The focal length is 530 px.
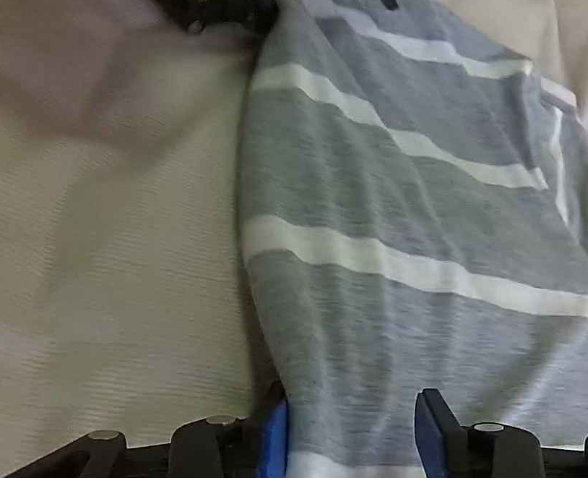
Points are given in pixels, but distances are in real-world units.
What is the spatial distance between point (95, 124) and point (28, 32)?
0.166ft

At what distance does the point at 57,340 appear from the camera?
152mm

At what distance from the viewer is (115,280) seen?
167mm

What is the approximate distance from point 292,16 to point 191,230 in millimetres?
103

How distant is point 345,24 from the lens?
9.48 inches

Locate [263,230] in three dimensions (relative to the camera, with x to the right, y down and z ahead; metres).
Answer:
(-0.010, -0.003, 0.183)

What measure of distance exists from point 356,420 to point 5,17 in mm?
194

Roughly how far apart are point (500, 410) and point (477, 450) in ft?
0.377

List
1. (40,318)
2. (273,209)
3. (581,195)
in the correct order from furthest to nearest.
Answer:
(581,195)
(273,209)
(40,318)

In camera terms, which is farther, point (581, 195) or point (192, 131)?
point (581, 195)

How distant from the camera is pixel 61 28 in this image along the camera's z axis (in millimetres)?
187

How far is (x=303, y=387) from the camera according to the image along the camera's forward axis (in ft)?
0.478

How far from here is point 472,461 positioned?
3.47 inches

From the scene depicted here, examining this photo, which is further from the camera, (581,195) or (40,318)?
(581,195)

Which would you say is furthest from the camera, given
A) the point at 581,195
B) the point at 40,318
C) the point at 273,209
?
the point at 581,195

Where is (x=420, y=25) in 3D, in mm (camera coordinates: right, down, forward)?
(64, -113, 264)

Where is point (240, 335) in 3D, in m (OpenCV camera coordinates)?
(-0.018, 0.032, 0.178)

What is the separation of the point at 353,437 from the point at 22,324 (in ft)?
0.343

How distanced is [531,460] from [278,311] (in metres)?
0.105

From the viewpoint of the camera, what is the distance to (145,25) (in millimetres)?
206

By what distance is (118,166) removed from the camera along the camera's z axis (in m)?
0.181

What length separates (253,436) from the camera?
0.099 metres
